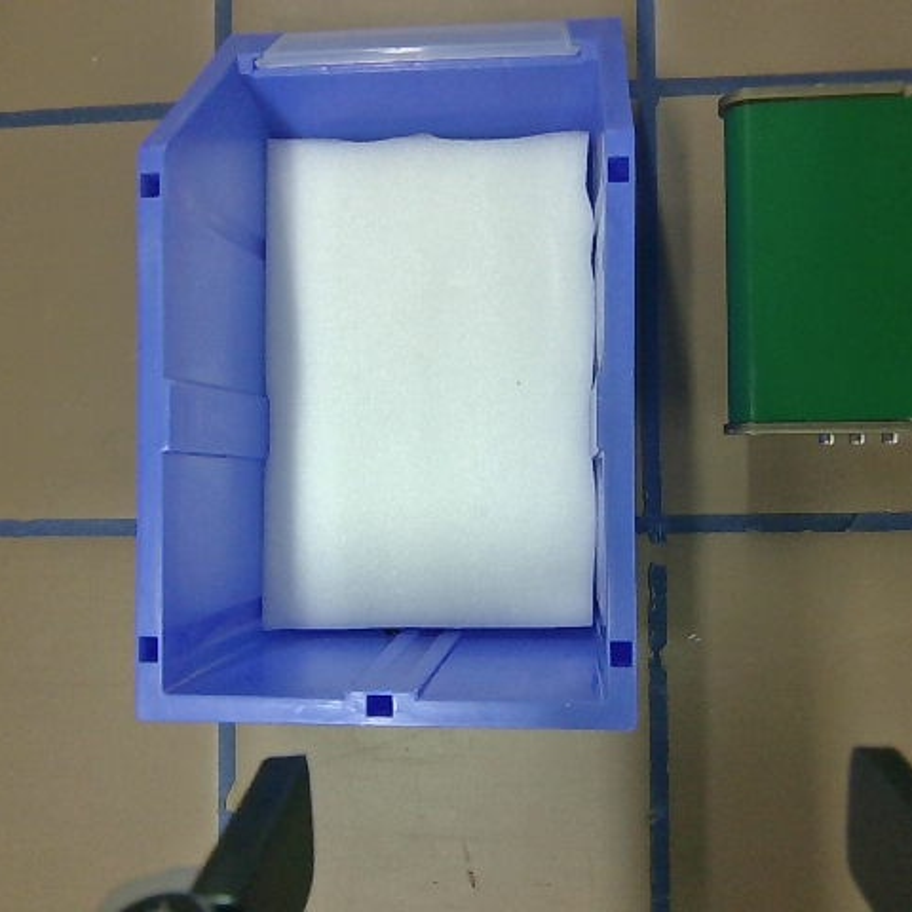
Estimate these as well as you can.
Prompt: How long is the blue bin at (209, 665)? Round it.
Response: Roughly 30 centimetres at its longest.

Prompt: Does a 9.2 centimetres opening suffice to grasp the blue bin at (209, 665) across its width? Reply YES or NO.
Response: NO.

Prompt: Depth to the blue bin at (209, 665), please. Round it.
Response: That's 39 centimetres.

